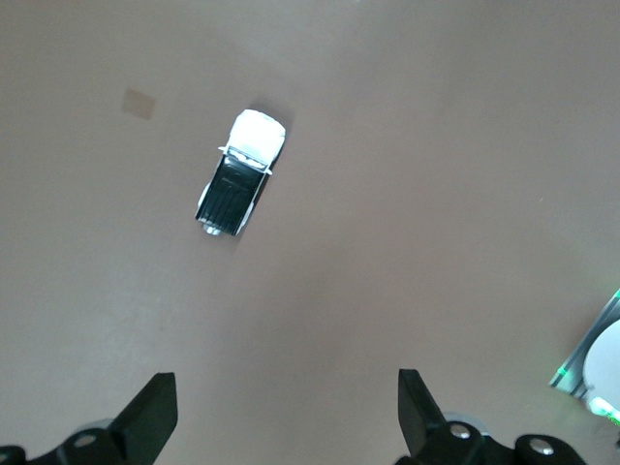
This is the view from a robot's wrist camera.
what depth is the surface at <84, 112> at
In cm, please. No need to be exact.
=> 37
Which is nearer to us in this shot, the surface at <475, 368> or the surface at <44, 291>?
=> surface at <44, 291>
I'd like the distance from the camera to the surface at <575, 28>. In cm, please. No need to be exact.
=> 40
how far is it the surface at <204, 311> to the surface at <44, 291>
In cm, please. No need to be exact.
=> 17
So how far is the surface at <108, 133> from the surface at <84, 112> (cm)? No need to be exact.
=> 3
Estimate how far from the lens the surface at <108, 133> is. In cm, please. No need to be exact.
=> 38
